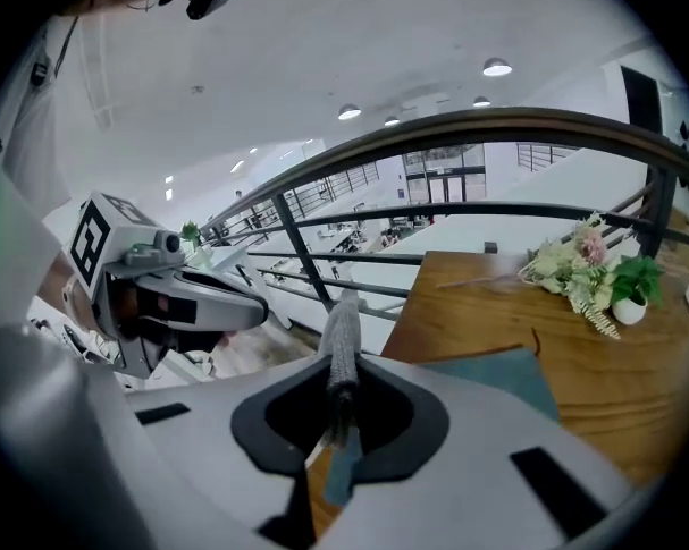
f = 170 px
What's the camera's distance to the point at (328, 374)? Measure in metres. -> 0.084m
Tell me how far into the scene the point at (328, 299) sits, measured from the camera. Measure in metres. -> 1.059m
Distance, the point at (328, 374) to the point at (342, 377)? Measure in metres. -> 0.009m
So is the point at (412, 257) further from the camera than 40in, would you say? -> no
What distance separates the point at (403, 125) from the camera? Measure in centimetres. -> 31.4cm
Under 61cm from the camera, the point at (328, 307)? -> no
